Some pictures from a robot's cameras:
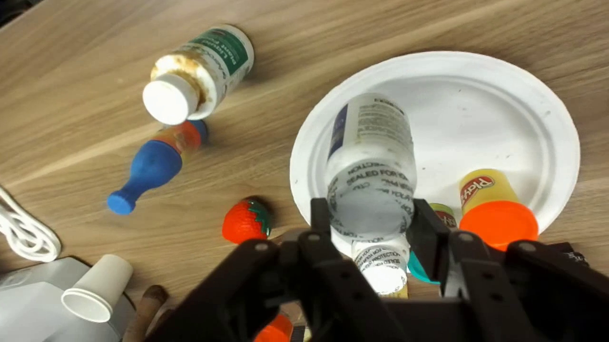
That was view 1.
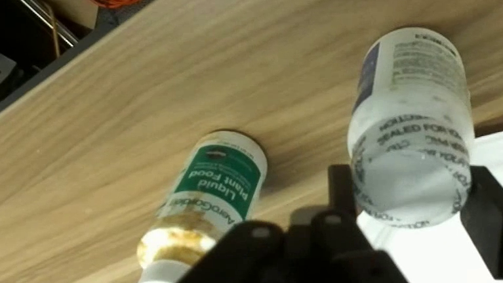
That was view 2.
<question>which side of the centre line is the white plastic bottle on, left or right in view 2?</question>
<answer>right</answer>
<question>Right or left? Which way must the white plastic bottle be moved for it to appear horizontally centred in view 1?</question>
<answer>right</answer>
